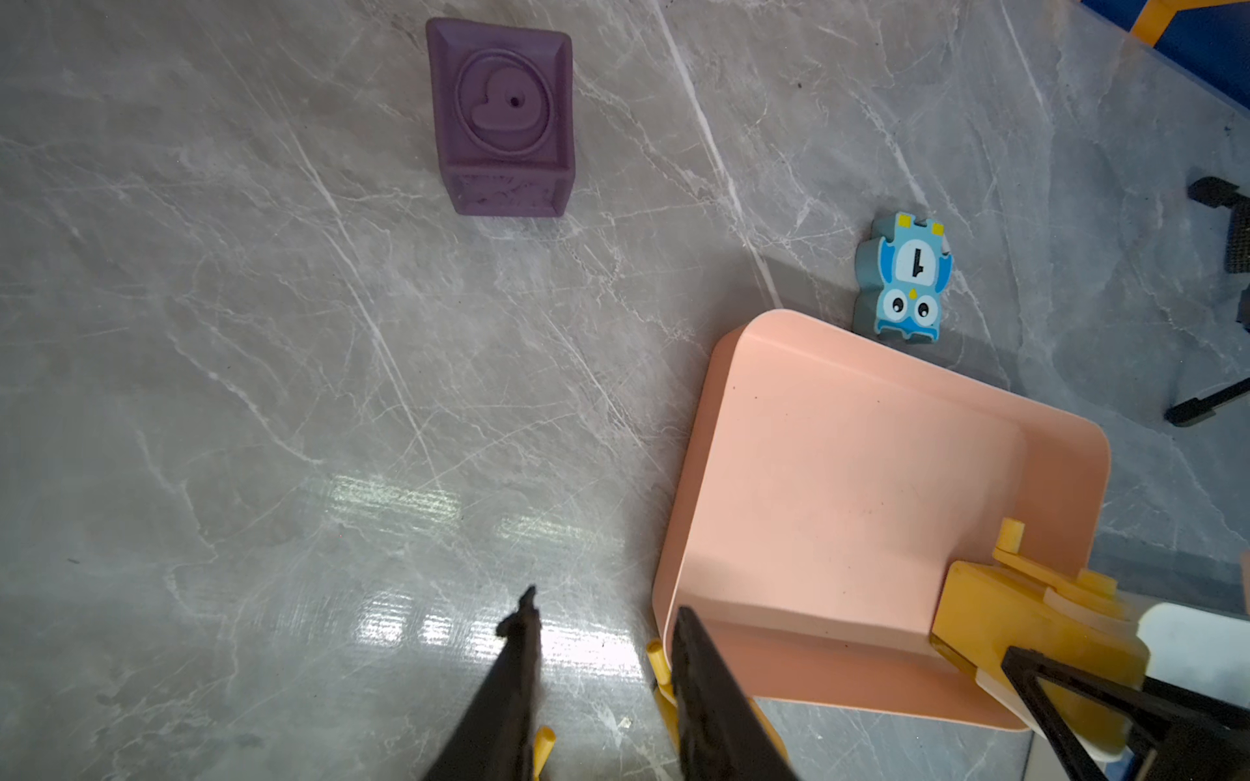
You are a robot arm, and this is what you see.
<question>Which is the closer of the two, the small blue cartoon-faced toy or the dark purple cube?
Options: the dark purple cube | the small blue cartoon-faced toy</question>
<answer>the dark purple cube</answer>
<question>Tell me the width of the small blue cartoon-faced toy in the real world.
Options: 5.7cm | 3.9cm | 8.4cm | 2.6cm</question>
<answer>5.7cm</answer>
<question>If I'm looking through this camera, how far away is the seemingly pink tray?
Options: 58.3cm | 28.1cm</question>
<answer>28.1cm</answer>
